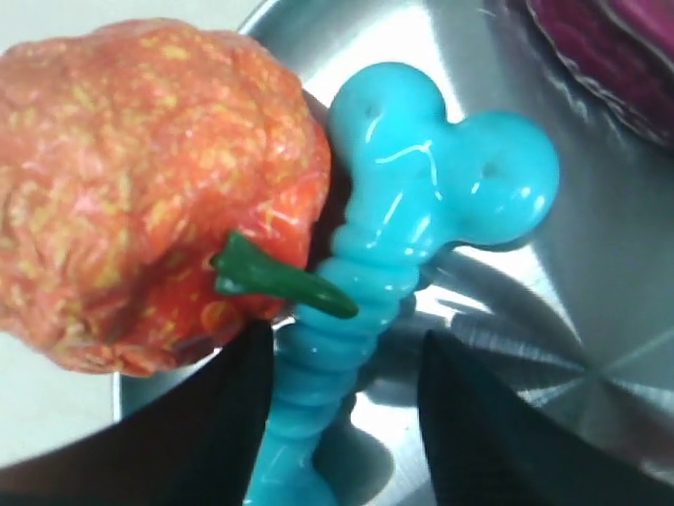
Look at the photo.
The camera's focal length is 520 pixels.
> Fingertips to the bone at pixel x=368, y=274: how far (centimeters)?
2.6
